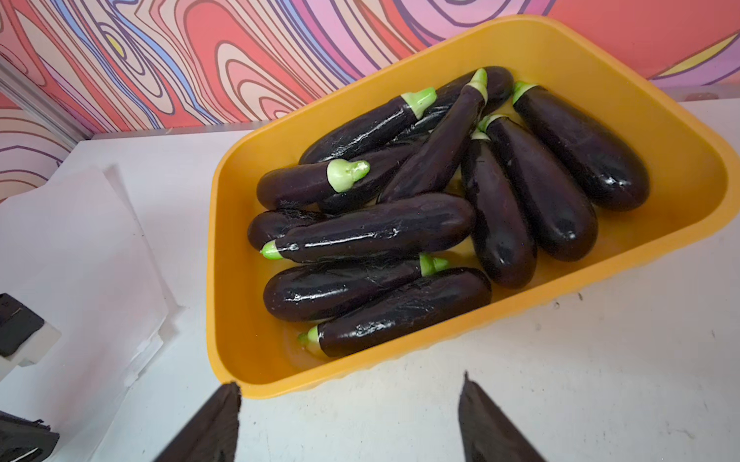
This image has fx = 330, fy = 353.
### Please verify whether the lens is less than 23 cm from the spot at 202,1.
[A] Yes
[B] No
B

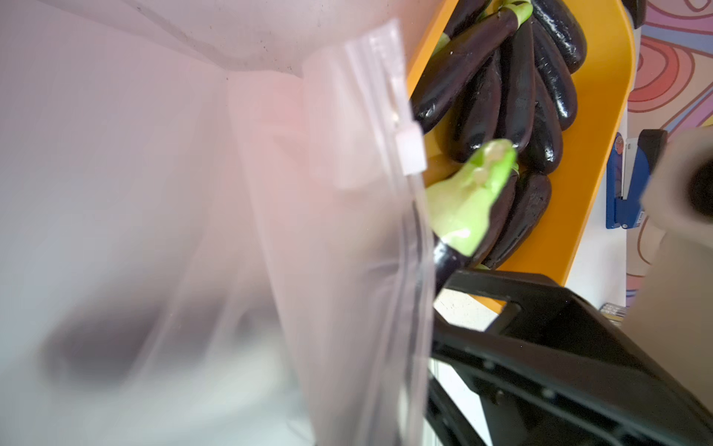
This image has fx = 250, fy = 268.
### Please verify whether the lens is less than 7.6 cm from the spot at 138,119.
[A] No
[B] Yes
A

